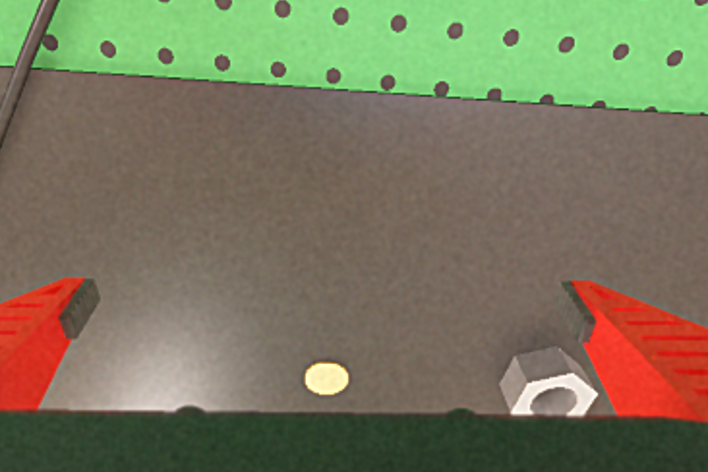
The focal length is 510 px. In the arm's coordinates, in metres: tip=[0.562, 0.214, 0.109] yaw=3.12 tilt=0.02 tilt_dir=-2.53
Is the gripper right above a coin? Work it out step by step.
Coin: pixel (325, 378)
Where the gripper would land: (322, 166)
Gap right in the picture ~ 0.001 m
Gap up in the picture ~ -0.103 m
Picture right, in the arm's axes = (cos(yaw), sin(yaw)) = (cos(3.12), sin(3.12)) = (-1.000, 0.022)
Picture up, in the arm's axes = (-sin(yaw), cos(yaw)) = (-0.022, -1.000)
Move = gap right * picture right + gap up * picture up = 0.001 * (-1.000, 0.022) + (-0.103) * (-0.022, -1.000) = (0.001, 0.103) m
New position = tip + move = (0.562, 0.214) + (0.001, 0.103) = (0.563, 0.317) m
Length of the move = sqrt(0.001**2 + 0.103**2) = 0.103 m
Lined up (within 0.02 m)? 0.103 >= 0.02, so no
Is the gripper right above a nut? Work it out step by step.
Nut: pixel (546, 374)
Where the gripper would land: (322, 166)
Gap right in the picture ~ 0.095 m
Gap up in the picture ~ -0.089 m
Picture right, in the arm's axes = (cos(yaw), sin(yaw)) = (cos(3.12), sin(3.12)) = (-1.000, 0.022)
Picture up, in the arm's axes = (-sin(yaw), cos(yaw)) = (-0.022, -1.000)
Move = gap right * picture right + gap up * picture up = 0.095 * (-1.000, 0.022) + (-0.089) * (-0.022, -1.000) = (-0.093, 0.091) m
New position = tip + move = (0.562, 0.214) + (-0.093, 0.091) = (0.469, 0.305) m
Length of the move = sqrt((-0.093)**2 + 0.091**2) = 0.130 m
Lined up (within 0.02 m)? 0.130 >= 0.02, so no
